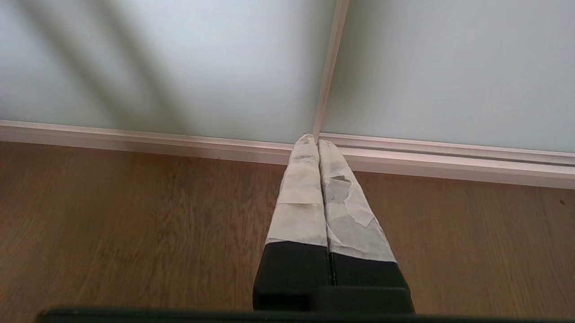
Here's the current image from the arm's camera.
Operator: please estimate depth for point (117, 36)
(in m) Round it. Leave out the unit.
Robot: 0.47
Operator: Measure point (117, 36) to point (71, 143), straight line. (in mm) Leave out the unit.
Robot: 479
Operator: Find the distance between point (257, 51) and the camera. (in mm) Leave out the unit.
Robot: 484
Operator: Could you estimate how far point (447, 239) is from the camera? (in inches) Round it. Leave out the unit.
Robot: 29
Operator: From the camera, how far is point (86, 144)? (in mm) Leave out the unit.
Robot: 788
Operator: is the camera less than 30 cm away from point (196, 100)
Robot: no
